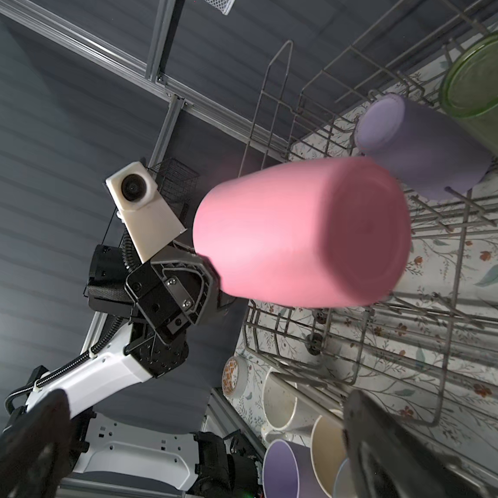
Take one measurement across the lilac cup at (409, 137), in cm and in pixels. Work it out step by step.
Physical size ≈ 14.6 cm
Opposite edges: (370, 107), (473, 186)
Size in the image = √((473 − 370)² + (186 − 107)²) = 130 px
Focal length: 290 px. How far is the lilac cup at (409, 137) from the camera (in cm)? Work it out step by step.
Depth = focal length × physical size ÷ size in the image = 290 × 14.6 ÷ 130 = 32.6 cm
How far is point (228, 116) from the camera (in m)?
0.906
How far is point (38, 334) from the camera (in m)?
0.734
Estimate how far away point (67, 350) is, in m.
0.752
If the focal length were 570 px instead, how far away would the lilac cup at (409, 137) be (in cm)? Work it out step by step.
Depth = focal length × physical size ÷ size in the image = 570 × 14.6 ÷ 130 = 64.0 cm
